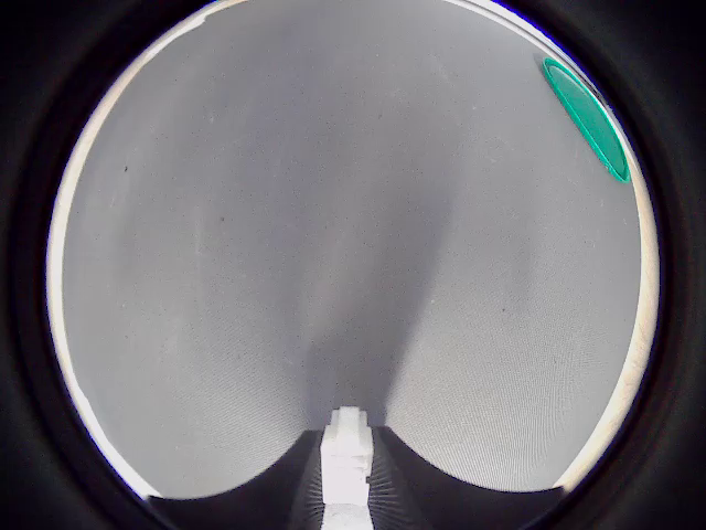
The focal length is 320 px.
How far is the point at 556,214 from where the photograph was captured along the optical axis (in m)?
0.08

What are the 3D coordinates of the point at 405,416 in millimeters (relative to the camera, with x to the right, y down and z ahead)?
(14, 42, 81)

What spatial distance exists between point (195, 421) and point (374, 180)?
101mm

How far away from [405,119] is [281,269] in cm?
5.6

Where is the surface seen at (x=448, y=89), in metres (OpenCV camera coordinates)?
(0.031, -0.062, 0.080)

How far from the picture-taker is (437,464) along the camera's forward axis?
81 mm

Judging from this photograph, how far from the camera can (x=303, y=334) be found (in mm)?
82

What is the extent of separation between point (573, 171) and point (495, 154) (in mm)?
41

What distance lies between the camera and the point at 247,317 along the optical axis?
8.2 cm

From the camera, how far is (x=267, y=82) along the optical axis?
0.269 ft

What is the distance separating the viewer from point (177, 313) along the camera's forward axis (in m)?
0.08

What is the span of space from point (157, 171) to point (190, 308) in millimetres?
54

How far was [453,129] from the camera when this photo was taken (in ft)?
0.26

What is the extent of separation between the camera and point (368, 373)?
0.267 feet

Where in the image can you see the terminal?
[345, 459]
